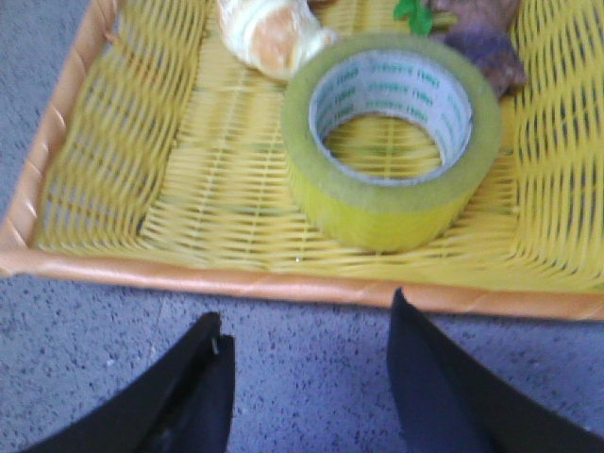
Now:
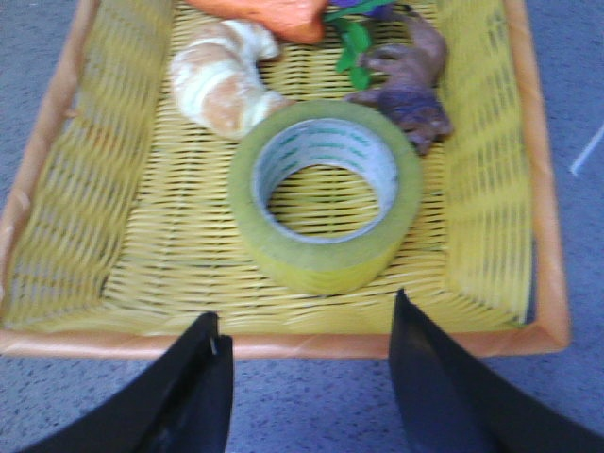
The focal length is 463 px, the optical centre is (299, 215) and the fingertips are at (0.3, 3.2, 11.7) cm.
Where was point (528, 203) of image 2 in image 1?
out of view
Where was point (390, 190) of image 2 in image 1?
[461, 135]
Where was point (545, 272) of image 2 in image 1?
out of view
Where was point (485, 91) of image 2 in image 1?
[569, 34]
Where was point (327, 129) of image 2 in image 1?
[393, 65]
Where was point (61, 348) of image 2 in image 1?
[98, 273]
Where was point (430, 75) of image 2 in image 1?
[504, 19]
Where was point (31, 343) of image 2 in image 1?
[65, 265]
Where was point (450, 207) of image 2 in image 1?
[523, 165]
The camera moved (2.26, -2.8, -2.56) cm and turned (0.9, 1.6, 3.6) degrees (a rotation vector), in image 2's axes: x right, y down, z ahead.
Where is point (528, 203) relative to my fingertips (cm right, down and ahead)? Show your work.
Match in image 1: out of view, so can't triangulate
Depth by eye: about 24.6 cm
Right of the camera = (x - centre x) * depth / focal length = (528 - 299) * 24.6 / 463 = 12.2 cm
Down from the camera = (y - centre y) * depth / focal length = (203 - 215) * 24.6 / 463 = -0.6 cm
From the fingertips = (right, down, depth) - fingertips = (12.2, -0.6, 24.6) - (0.3, 3.2, 11.7) = (11.9, -3.8, 12.9) cm
Would closing now pinch that exact spot? no
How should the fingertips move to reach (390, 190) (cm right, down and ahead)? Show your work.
Match in image 1: (461, 135)
Lens distortion: small
With the camera's turn undone = (461, 135) rotated by (-0.9, -1.6, -3.6) degrees = (441, 134)
Parallax in y = 134 - 190 = -56 px
Pixels from centre = 134 - 215 = -81 px
Depth = (focal length * move down - pixels from centre * move ahead) / parallax = (463 * (-2.8) - (-81) * (-2.56)) / (-56) = (-1296.4 - 207.36) / (-56) = -1503.76 / (-56) = 26.9 cm
Right of the camera = (x - centre x) * depth / focal length = (390 - 299) * 26.9 / 463 = 5.3 cm
Down from the camera = (y - centre y) * depth / focal length = (190 - 215) * 26.9 / 463 = -1.5 cm
From the fingertips = (right, down, depth) - fingertips = (5.3, -1.5, 26.9) - (0.3, 3.2, 11.7) = (5.0, -4.7, 15.2) cm
Would closing now pinch that exact spot? no
